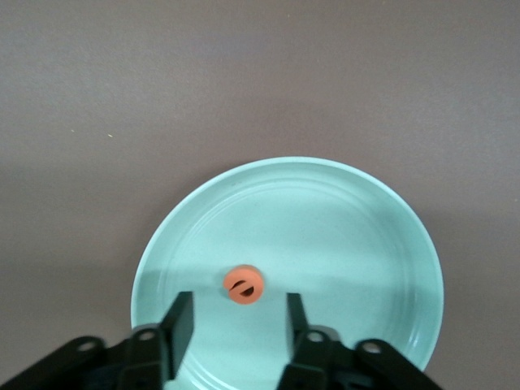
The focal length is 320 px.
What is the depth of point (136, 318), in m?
0.193
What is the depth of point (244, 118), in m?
0.204
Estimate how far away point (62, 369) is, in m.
0.095
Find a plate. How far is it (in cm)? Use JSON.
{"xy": [329, 236], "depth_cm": 21.2}
